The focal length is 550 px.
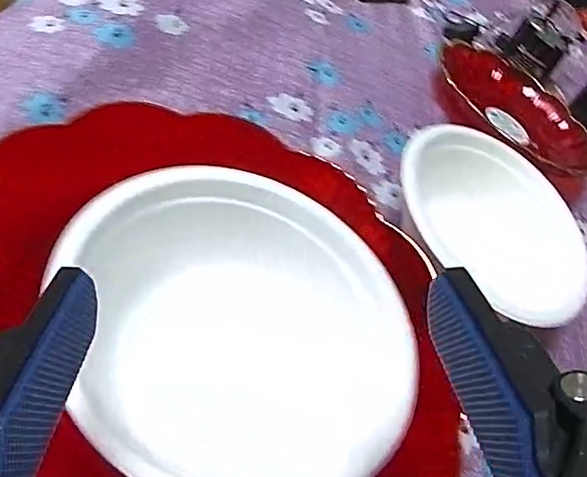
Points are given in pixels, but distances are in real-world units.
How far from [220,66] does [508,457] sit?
29.5 cm

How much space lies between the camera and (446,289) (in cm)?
11.1

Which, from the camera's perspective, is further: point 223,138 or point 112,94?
point 112,94

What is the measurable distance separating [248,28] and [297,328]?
232mm

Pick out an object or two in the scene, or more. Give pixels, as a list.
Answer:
- white bowl (239, 339)

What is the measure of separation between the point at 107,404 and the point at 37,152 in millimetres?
96

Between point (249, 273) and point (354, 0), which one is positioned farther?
point (354, 0)

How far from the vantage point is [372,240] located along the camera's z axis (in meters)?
0.235

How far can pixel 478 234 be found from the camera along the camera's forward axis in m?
0.324

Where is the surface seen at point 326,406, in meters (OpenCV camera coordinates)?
(0.012, 0.059, 0.186)

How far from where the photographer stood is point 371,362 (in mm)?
198

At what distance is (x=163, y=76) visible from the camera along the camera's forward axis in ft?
0.977

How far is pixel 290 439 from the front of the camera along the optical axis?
174 millimetres

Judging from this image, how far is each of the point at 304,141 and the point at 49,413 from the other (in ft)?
0.828

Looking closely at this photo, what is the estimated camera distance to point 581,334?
12.67 inches

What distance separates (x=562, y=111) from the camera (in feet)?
1.454

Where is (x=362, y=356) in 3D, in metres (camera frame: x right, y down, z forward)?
(0.025, 0.044, 0.200)

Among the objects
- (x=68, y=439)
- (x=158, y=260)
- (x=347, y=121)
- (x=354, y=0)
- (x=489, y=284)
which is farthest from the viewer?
(x=354, y=0)
